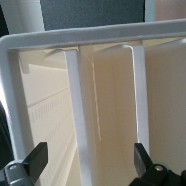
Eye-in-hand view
Operator: Determine whether the white ledge at (76, 116) is within 0.02 m of the end-effector fingertips. (yes/no)
Robot: no
